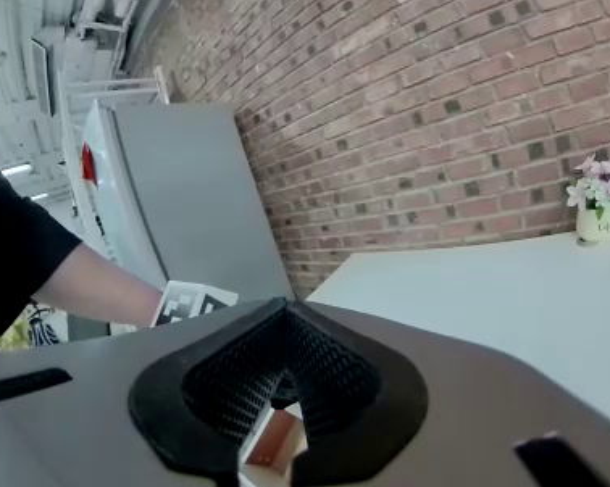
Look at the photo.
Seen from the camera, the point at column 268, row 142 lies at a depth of 36.8 inches.
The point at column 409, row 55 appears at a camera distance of 20.1 inches.
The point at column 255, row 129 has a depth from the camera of 37.0 inches.
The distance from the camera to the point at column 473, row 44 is 16.2 inches.
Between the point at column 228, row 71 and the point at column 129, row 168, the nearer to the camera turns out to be the point at column 129, row 168.
